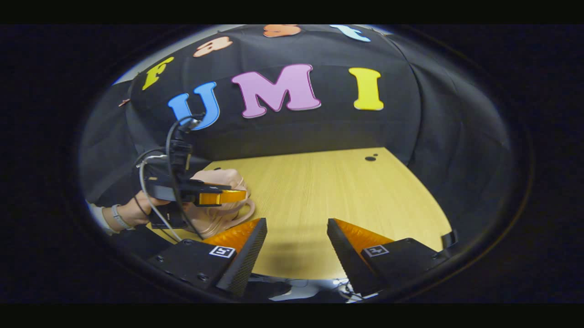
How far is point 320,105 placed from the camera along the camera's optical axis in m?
0.557

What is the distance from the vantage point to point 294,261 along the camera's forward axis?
253 millimetres

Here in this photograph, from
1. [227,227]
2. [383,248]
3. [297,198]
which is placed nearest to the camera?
[383,248]

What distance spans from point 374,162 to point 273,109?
558 millimetres

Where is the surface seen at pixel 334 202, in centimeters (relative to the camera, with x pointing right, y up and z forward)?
(13.3, -9.7, 41.4)

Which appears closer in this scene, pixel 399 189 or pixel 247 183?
pixel 399 189

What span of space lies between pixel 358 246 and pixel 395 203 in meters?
0.379

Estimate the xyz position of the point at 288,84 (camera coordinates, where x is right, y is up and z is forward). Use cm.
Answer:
(-1.9, 45.9, 48.2)

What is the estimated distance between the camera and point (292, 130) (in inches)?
26.60

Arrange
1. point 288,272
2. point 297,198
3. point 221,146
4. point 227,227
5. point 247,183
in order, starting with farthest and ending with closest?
point 221,146 > point 247,183 > point 297,198 > point 227,227 > point 288,272

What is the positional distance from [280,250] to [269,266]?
58mm

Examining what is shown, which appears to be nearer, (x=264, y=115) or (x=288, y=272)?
(x=288, y=272)

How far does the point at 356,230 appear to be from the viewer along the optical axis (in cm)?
11.1

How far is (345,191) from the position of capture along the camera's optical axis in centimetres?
44.5

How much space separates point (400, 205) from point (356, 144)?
49.4 cm

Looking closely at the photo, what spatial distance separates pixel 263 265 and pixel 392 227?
35.0 cm

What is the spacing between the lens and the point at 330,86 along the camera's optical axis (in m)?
0.473

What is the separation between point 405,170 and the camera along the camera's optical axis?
46.0cm

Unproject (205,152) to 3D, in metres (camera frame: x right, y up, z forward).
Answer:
(-0.602, 0.173, 0.795)

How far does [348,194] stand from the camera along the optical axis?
430 millimetres

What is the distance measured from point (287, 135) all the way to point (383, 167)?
51.3 centimetres

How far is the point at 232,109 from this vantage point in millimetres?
575
